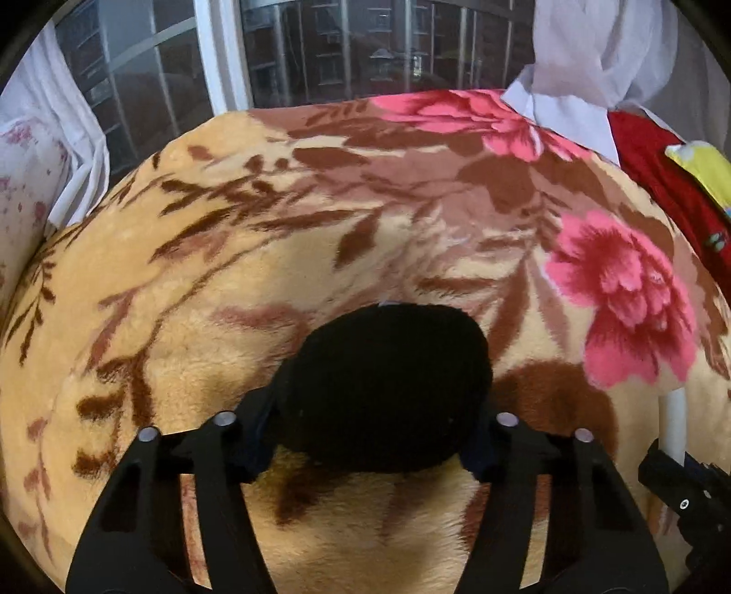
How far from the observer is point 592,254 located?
15.9cm

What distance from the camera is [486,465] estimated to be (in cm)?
6.7

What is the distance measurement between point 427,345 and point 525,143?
318 millimetres

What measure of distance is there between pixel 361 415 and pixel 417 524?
0.059m

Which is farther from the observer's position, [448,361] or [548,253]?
[548,253]

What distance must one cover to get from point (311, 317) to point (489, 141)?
0.911 ft

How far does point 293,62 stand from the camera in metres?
0.336

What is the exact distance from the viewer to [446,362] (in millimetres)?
79

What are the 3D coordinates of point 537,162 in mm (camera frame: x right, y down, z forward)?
(187, -148, 243)

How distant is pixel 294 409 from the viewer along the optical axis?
0.260 ft

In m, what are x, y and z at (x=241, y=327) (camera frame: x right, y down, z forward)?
(-0.063, 0.015, 0.130)

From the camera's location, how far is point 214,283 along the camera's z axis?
5.85 inches

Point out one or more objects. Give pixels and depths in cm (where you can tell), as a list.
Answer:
- red cloth (663, 174)
- window (320, 50)
- plush floral blanket (229, 297): 14.1 cm

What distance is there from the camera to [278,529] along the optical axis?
78 mm

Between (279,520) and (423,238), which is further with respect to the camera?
(423,238)

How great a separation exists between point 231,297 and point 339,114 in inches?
11.40

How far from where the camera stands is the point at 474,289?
0.474 ft

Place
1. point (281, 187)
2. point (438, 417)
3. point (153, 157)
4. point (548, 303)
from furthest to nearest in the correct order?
point (153, 157)
point (281, 187)
point (548, 303)
point (438, 417)
